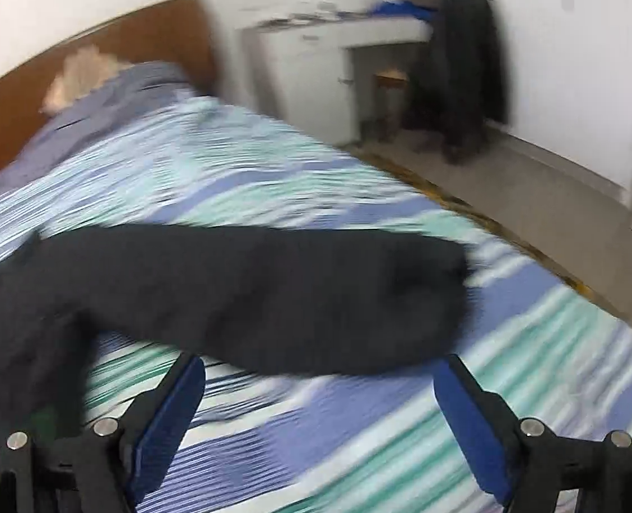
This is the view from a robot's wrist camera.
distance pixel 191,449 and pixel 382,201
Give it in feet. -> about 1.3 feet
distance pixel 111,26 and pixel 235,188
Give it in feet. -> about 5.2 feet
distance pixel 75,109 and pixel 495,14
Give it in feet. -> about 7.2 feet
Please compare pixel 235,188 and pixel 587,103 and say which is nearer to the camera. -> pixel 235,188
